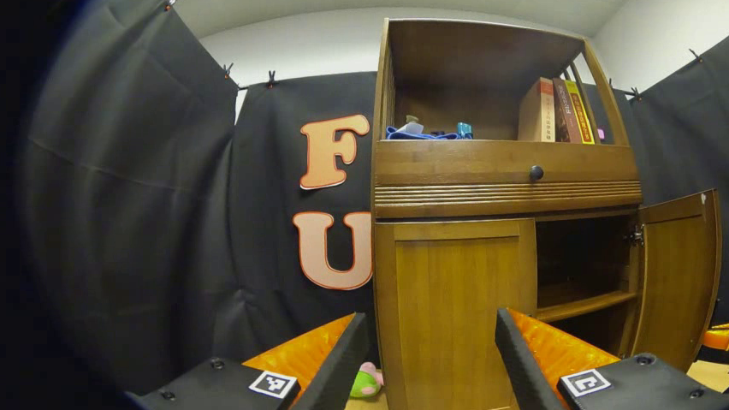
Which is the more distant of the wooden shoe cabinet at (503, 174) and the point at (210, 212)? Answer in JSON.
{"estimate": "point at (210, 212)"}
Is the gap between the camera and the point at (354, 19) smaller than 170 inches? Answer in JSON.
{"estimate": true}
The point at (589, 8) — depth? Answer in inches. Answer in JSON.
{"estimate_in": 44.4}
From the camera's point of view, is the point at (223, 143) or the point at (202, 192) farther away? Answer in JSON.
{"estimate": "point at (223, 143)"}
